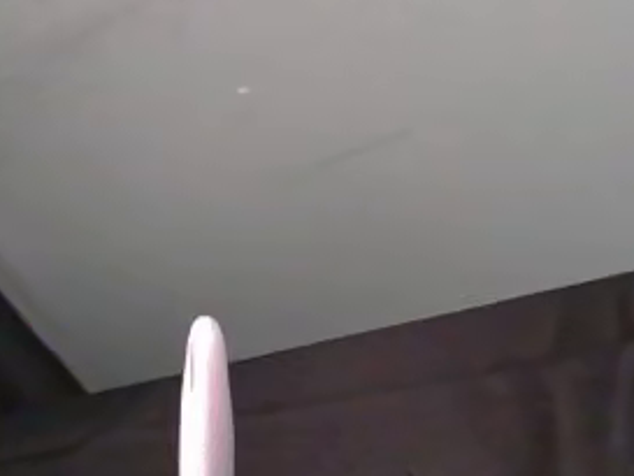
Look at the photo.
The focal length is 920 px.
Could you tell me how far apart the spot at <24, 249> and the spot at <191, 59> really are? Use a full sentence. Answer: The straight-line distance between the spot at <24, 249> and the spot at <191, 59> is 32.7 cm.
Could you tell me how far apart the spot at <168, 214> and the spot at <314, 121> really are? Use a full sentence. Answer: The straight-line distance between the spot at <168, 214> and the spot at <314, 121> is 18.7 cm.
Could you tell me how far apart the spot at <609, 219> and the spot at <310, 272> really are? Use a full sentence. Answer: The straight-line distance between the spot at <609, 219> and the spot at <310, 272> is 25.8 cm.
From the camera's point of view, is the spot at <168, 214> more than 130 cm away? Answer: No.
Where along the depth axis is the spot at <73, 247>, counting from the camera? Use a full sentence. Answer: The distance from the camera to the spot at <73, 247> comes out to 91.7 cm.
